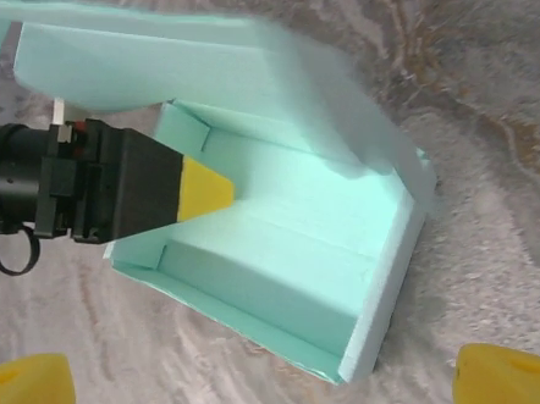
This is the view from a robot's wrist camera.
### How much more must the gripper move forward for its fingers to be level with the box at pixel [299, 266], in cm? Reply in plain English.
The approach depth from the fingertips to the box at pixel [299, 266] is about 15.1 cm.

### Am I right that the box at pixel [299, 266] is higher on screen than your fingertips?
Yes.

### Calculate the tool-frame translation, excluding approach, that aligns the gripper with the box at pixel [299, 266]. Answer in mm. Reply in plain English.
The in-plane displacement from the gripper axis to the box at pixel [299, 266] amounts to 23 mm to the right and 78 mm down.

